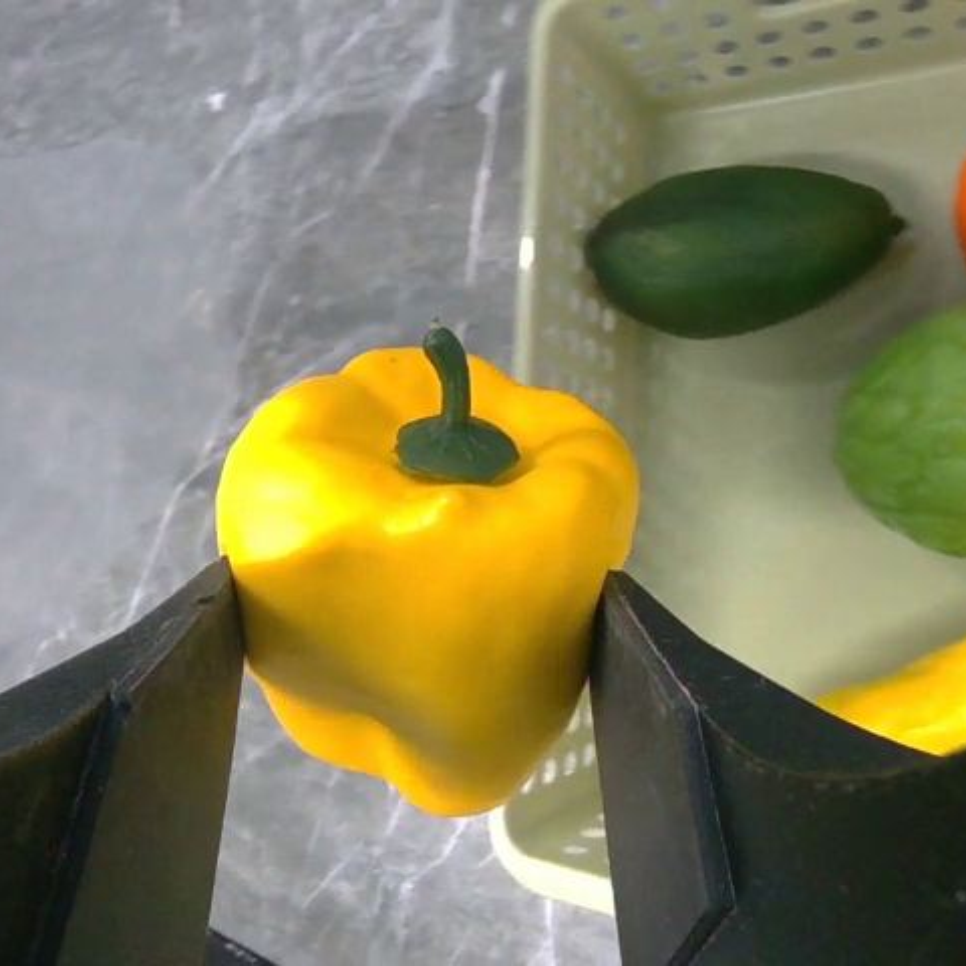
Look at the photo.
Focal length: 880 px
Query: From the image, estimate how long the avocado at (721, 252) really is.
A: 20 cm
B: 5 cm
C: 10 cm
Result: C
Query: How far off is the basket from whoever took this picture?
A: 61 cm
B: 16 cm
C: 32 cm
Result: C
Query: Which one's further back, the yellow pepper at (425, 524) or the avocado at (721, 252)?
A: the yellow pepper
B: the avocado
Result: B
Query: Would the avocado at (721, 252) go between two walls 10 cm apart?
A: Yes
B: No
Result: A
